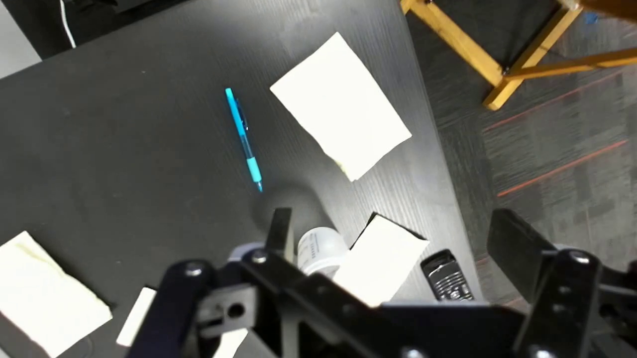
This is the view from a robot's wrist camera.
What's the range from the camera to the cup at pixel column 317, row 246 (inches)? 18.0
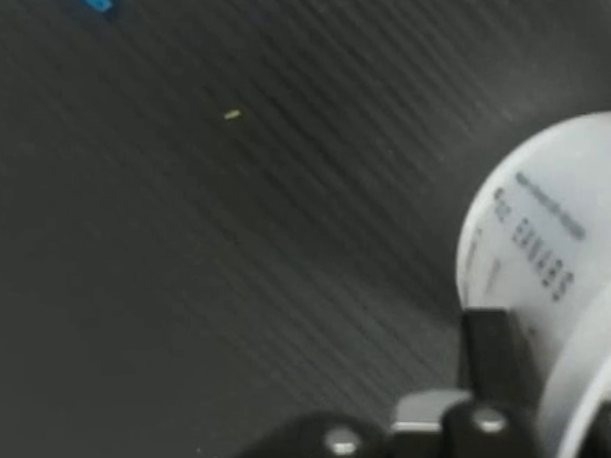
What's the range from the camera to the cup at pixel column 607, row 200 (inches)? 6.0
